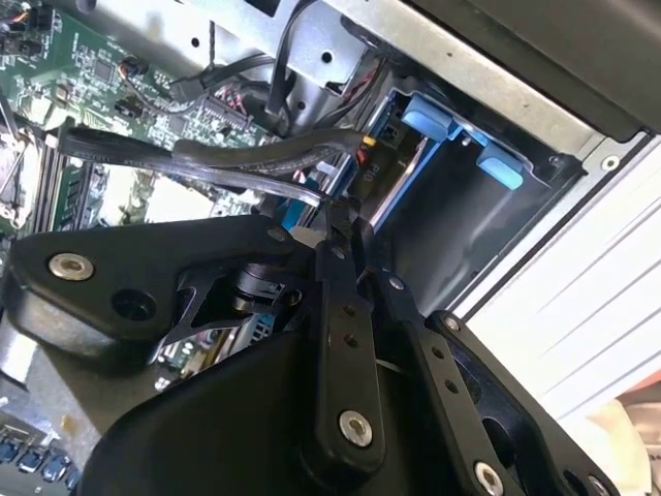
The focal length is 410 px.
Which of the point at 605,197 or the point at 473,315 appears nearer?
the point at 473,315

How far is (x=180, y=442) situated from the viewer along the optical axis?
0.187 ft

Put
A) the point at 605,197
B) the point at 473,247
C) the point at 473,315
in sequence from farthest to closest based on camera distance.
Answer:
1. the point at 605,197
2. the point at 473,247
3. the point at 473,315

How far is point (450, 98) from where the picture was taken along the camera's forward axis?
0.139m

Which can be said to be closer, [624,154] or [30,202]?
[624,154]

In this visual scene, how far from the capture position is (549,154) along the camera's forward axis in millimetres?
140

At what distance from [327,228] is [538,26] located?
0.081 metres

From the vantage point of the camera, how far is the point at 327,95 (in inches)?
11.08

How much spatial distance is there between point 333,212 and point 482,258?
74mm

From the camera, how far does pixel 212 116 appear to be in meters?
0.285

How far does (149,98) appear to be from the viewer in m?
0.285

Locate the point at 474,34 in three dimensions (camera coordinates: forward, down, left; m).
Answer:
(0.113, -0.059, -0.041)

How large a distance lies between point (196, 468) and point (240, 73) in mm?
260

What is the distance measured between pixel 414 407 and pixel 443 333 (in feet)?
0.110

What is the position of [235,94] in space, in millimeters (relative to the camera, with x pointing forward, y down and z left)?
(270, -101, 62)

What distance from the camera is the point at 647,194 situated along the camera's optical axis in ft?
0.973

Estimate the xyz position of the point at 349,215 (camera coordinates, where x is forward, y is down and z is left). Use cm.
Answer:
(14.5, -1.1, -0.7)

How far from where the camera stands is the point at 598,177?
0.129 meters

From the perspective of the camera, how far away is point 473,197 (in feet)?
0.683

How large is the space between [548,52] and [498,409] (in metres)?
0.096

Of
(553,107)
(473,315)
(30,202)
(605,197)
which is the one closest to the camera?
(553,107)

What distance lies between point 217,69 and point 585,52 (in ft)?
0.687

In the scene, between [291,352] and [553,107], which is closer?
[291,352]
